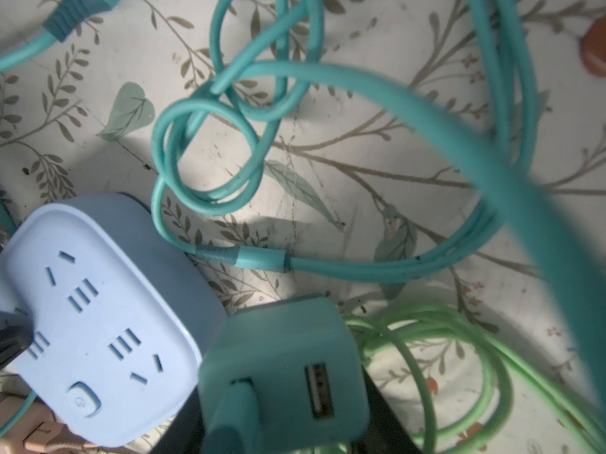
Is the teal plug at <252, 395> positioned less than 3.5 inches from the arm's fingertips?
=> yes
